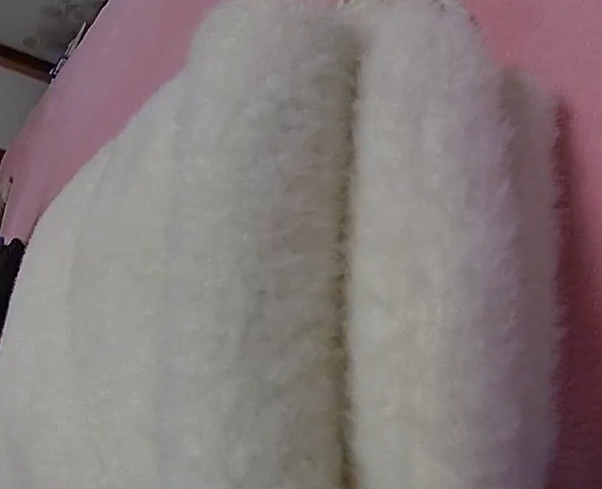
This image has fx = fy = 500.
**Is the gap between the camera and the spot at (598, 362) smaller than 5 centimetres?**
No

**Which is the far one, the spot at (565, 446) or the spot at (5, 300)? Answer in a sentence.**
Out of the spot at (565, 446) and the spot at (5, 300), the one further from the camera is the spot at (5, 300).

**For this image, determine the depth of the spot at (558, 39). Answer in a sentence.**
The distance from the camera to the spot at (558, 39) is 14.6 centimetres.

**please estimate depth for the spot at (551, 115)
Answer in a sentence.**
The estimated depth of the spot at (551, 115) from the camera is 13.5 centimetres.

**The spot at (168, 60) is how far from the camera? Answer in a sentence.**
The picture puts the spot at (168, 60) at a depth of 47.2 centimetres.

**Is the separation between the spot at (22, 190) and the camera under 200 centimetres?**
Yes

